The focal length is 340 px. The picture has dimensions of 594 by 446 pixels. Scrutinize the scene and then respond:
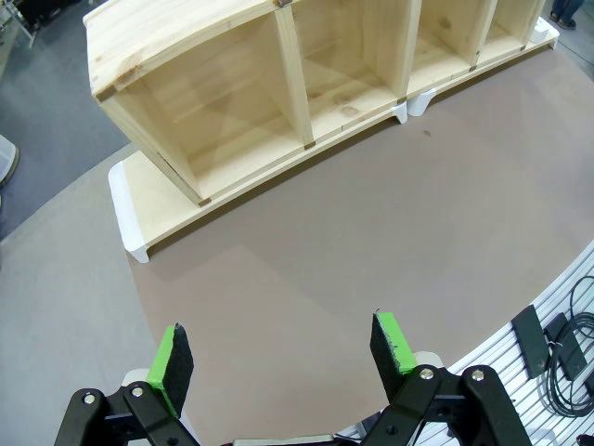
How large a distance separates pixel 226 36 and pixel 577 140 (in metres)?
0.736

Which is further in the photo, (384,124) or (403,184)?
(384,124)

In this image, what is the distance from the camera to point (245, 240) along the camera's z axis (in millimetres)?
551

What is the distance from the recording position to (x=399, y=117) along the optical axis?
1.855 ft

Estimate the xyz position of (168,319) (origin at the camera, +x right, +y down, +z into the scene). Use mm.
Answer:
(-215, 153, 523)

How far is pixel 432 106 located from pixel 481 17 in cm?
20.6

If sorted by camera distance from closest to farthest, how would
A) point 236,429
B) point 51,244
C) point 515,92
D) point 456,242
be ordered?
point 236,429 → point 456,242 → point 515,92 → point 51,244

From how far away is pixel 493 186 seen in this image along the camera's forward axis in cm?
52.7

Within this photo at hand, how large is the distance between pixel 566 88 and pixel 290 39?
0.726m

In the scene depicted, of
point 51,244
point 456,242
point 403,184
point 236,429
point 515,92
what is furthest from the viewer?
point 51,244

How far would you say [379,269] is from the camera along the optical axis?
1.666 ft

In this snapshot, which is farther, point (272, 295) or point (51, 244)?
point (51, 244)

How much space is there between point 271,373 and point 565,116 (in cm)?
80.2

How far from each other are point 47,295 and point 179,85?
63.58 inches

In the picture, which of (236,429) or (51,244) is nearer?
(236,429)

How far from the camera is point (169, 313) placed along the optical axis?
52.6 cm

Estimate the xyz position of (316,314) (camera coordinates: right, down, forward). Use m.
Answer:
(0.031, 0.131, 0.498)

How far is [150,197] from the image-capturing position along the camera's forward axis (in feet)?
1.785

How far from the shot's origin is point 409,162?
0.560 meters

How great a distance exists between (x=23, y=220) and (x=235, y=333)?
2.058m

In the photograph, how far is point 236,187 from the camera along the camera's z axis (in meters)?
0.521

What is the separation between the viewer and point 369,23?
0.469 metres

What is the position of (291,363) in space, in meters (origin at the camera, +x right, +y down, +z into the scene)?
(-0.007, 0.204, 0.478)
